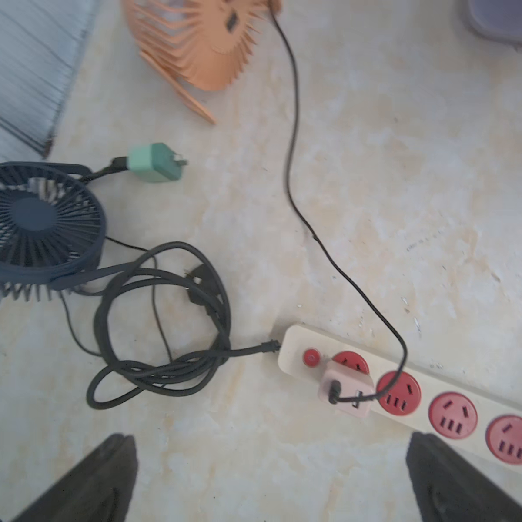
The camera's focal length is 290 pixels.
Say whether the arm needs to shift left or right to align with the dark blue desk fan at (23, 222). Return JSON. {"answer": "left"}
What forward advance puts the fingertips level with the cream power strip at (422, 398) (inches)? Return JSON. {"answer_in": 4.5}
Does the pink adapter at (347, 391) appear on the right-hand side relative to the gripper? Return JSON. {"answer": true}
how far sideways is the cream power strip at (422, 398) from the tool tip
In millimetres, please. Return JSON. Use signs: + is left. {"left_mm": -135}
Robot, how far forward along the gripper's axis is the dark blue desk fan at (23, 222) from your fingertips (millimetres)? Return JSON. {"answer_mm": 211}
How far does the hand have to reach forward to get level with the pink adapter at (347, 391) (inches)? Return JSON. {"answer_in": 4.0}
